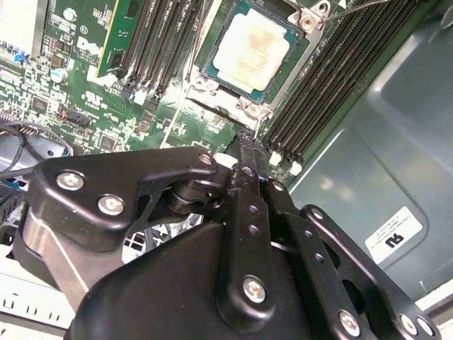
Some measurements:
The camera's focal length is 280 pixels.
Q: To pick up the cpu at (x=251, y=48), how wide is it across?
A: 4.4 cm, roughly.
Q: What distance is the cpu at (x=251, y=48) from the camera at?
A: The camera is 19.1 cm from the cpu at (x=251, y=48).
